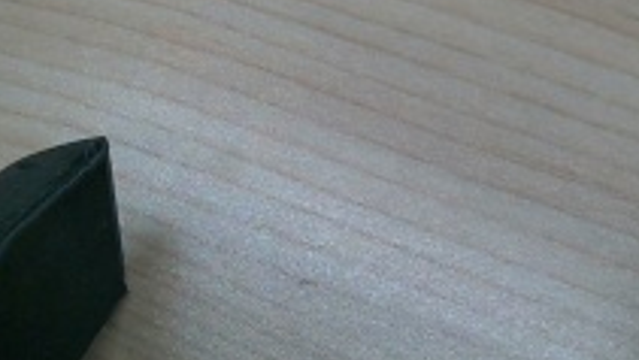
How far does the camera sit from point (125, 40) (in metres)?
0.117

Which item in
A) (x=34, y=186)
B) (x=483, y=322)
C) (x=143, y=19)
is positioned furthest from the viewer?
(x=143, y=19)

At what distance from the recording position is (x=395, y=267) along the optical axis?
99mm

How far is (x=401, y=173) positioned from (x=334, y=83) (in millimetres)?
20

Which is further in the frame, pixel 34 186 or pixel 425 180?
pixel 425 180

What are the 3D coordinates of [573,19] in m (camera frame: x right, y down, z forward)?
(0.045, -0.028, 0.112)

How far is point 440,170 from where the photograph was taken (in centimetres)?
10.4

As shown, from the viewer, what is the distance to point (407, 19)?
0.114 metres

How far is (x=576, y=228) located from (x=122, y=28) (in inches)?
3.31

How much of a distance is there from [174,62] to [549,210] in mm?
67

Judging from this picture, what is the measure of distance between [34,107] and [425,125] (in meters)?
0.066

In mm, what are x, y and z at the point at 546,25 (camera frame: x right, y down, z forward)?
(40, -27, 112)

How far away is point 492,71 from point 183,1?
0.057 metres

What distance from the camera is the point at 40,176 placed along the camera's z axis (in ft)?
0.248

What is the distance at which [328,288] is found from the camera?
9.8 centimetres

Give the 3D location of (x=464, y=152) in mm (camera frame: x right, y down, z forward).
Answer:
(23, -4, 104)

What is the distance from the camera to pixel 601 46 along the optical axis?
10.9cm

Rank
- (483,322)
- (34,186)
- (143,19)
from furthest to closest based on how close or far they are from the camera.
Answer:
(143,19), (483,322), (34,186)

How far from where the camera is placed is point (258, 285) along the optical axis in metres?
0.100

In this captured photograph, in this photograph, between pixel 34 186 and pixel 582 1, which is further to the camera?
pixel 582 1

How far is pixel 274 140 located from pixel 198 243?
0.020m

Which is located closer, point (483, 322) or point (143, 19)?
point (483, 322)

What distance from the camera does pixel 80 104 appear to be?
113 mm
